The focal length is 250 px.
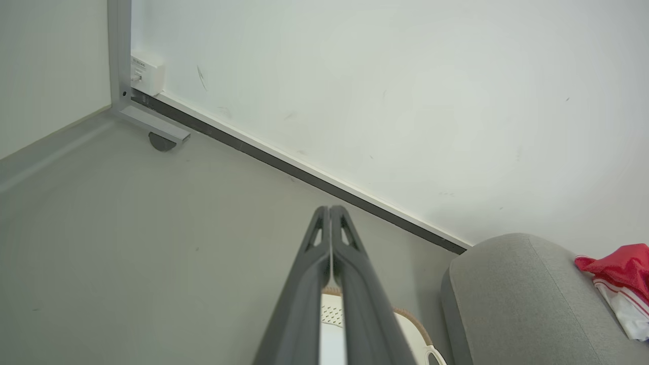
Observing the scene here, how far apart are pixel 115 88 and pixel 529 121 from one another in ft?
3.411

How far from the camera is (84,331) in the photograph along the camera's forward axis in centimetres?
36.2

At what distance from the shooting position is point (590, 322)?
41.7 centimetres

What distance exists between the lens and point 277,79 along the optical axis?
0.662 m

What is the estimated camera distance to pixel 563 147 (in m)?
0.672

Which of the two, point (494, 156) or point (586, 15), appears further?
point (494, 156)

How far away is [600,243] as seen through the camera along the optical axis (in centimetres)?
86.3

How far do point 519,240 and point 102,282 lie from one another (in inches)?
34.75

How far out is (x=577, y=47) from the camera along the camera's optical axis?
1.734 ft

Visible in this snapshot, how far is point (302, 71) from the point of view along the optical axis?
642 millimetres

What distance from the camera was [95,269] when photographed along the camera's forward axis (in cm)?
42.0

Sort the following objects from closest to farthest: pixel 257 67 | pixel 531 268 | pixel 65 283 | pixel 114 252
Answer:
1. pixel 65 283
2. pixel 114 252
3. pixel 531 268
4. pixel 257 67

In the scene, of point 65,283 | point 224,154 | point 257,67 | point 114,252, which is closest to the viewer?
point 65,283

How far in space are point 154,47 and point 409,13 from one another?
0.657m

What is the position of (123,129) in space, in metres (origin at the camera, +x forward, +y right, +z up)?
(0.652, -0.547, 0.172)

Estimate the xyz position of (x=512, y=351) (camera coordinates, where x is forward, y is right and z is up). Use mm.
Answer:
(465, 369, -312)

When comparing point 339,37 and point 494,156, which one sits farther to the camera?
point 494,156

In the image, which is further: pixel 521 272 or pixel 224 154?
pixel 224 154

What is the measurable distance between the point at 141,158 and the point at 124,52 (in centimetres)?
24.4

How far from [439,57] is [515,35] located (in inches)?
6.60

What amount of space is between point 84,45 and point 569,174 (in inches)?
49.20

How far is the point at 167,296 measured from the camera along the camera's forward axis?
44.6 centimetres

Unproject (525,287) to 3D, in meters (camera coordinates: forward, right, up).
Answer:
(0.506, 0.424, -0.200)
